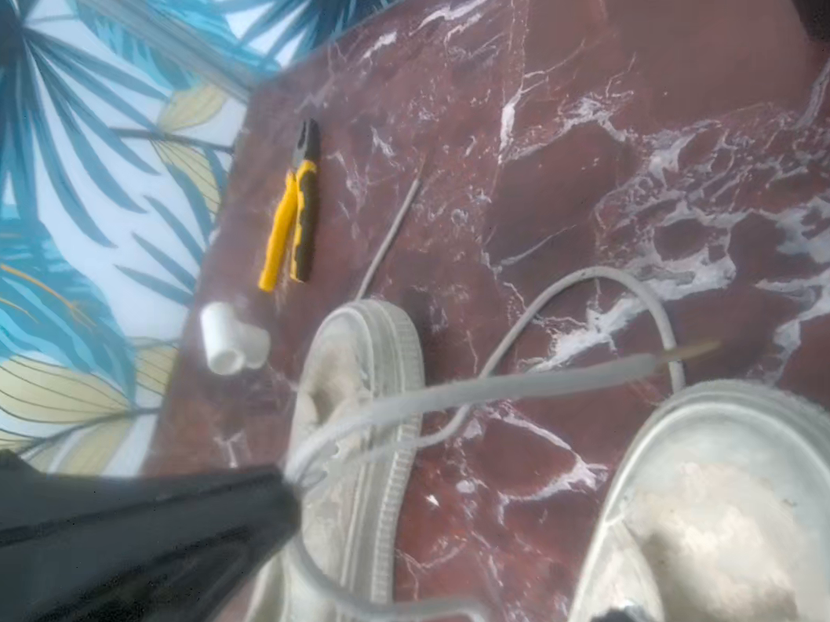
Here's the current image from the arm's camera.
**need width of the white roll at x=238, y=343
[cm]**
It measures about 5.6 centimeters.

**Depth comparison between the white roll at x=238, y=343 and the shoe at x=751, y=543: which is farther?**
The more distant is the white roll.

